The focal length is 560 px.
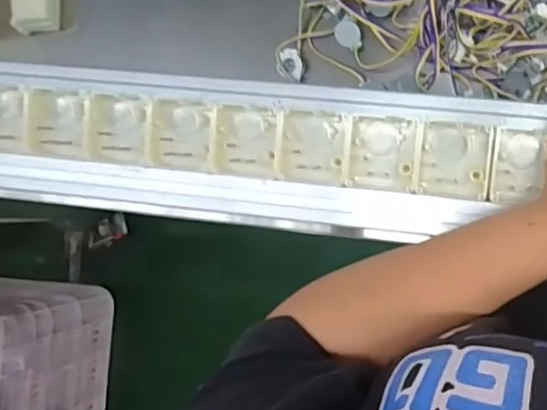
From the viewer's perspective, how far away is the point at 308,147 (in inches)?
16.39

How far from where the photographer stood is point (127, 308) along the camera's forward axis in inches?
57.74

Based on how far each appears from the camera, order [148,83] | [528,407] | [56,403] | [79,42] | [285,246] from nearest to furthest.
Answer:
[528,407], [148,83], [79,42], [56,403], [285,246]

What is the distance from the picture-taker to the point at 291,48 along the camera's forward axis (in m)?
0.545

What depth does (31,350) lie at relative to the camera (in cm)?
116.0

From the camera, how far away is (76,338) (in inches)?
52.11

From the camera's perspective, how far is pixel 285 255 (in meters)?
1.833

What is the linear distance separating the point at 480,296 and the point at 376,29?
0.292m

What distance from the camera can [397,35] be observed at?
51.7 cm

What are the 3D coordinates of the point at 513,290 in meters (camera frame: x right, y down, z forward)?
(0.139, 0.050, 0.307)

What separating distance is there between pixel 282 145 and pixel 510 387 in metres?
0.243

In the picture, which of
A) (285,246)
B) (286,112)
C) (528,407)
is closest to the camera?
(528,407)

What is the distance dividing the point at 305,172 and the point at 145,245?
3.797ft

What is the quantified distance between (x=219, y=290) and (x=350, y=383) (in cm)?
142.5

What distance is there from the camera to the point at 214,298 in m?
1.666

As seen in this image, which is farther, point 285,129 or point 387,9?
point 387,9

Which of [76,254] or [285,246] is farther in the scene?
[285,246]

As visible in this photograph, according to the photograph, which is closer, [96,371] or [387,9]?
[387,9]

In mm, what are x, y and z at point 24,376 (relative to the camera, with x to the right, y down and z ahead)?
(-433, 307, 1148)

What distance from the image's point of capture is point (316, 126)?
1.353 ft

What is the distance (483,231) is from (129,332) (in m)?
1.277

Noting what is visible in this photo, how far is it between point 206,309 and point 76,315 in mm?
399

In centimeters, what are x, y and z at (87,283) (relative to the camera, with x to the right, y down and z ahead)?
(-42.2, 18.4, 146.5)
